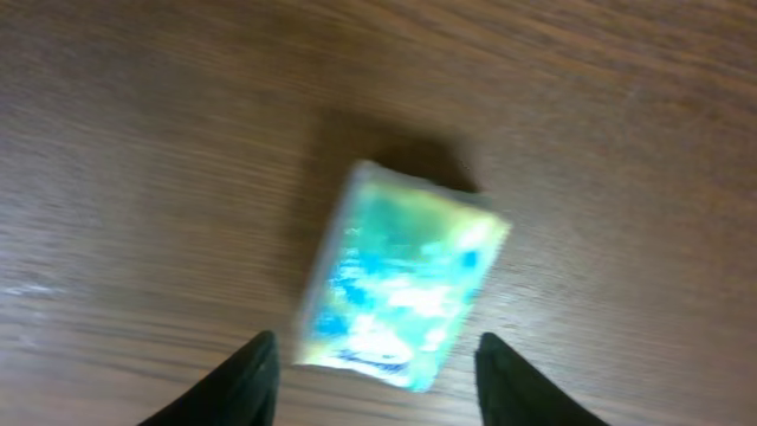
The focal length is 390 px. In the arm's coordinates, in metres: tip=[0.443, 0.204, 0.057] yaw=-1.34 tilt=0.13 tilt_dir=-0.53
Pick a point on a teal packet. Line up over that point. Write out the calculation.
Teal packet: pixel (416, 236)
Spot straight below the gripper: (367, 296)
Error right in the picture ~ 0.015 m
Error up in the picture ~ 0.020 m
Picture right, in the arm's axes = (cos(yaw), sin(yaw)) = (cos(-1.34), sin(-1.34)) = (0.229, -0.973)
Picture up, in the arm's axes = (-sin(yaw), cos(yaw)) = (0.973, 0.229)
Move = error right * picture right + error up * picture up = 0.015 * (0.229, -0.973) + 0.020 * (0.973, 0.229) = (0.023, -0.010) m
Goal = tip + move = (0.443, 0.204) + (0.023, -0.010) = (0.466, 0.194) m
Length of the move = sqrt(0.023**2 + (-0.010)**2) = 0.025 m
Lined up before moving (within 0.02 m)? 0.025 >= 0.02, so no
